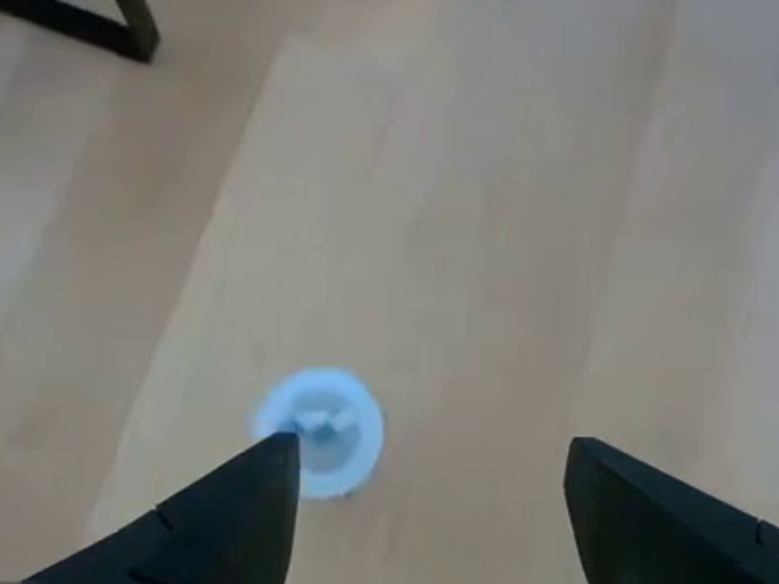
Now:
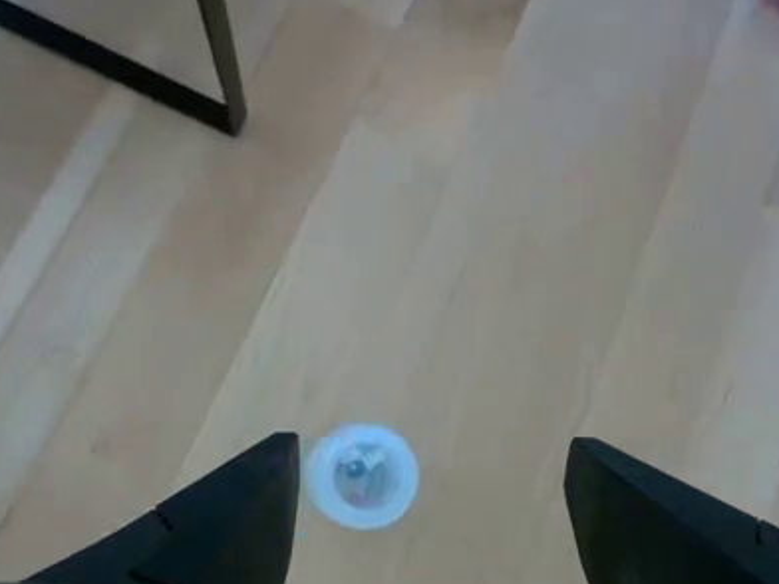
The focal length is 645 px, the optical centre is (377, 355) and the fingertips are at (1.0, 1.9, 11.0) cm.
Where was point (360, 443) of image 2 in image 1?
[316, 393]
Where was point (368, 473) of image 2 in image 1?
[337, 437]
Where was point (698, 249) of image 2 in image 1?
[700, 149]
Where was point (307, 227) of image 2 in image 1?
[240, 162]
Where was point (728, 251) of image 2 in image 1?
[735, 148]
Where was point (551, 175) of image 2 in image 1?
[522, 80]
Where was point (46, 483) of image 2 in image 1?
out of view
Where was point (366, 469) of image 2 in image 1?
[335, 432]
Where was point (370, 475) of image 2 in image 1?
[339, 438]
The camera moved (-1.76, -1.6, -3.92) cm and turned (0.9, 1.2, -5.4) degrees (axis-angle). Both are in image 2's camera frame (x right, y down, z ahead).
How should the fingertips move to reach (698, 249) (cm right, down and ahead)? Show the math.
Match in image 1: (700, 149)
Lens distortion: small
Without the rotation = (700, 149) rotated by (-0.9, -1.2, 5.4) degrees = (699, 192)
Parallax in y = 192 - 249 = -57 px
Pixels from centre = 192 - 355 = -163 px
Depth = (focal length * move down - pixels from centre * move ahead) / parallax = (645 * (-1.6) - (-163) * (-3.92)) / (-57) = (-1032 - 638.96) / (-57) = -1670.96 / (-57) = 29.3 cm
Right of the camera = (x - centre x) * depth / focal length = (698 - 377) * 29.3 / 645 = 14.6 cm
Down from the camera = (y - centre y) * depth / focal length = (249 - 355) * 29.3 / 645 = -4.8 cm
Offset = (right, down, depth) - fingertips = (14.6, -4.8, 29.3) - (1.0, 1.9, 11.0) = (13.6, -6.7, 18.3) cm
Is that point where the fingertips would close? no
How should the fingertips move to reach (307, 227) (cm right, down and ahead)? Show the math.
Match in image 1: (240, 162)
Lens distortion: small
Without the rotation = (240, 162) rotated by (-0.9, -1.2, 5.4) degrees = (245, 160)
Parallax in y = 160 - 227 = -67 px
Pixels from centre = 160 - 355 = -195 px
Depth = (focal length * move down - pixels from centre * move ahead) / parallax = (645 * (-1.6) - (-195) * (-3.92)) / (-67) = (-1032 - 764.4) / (-67) = -1796.4 / (-67) = 26.8 cm
Right of the camera = (x - centre x) * depth / focal length = (307 - 377) * 26.8 / 645 = -2.9 cm
Down from the camera = (y - centre y) * depth / focal length = (227 - 355) * 26.8 / 645 = -5.3 cm
Offset = (right, down, depth) - fingertips = (-2.9, -5.3, 26.8) - (1.0, 1.9, 11.0) = (-3.9, -7.2, 15.8) cm
Is that point where the fingertips would close? no
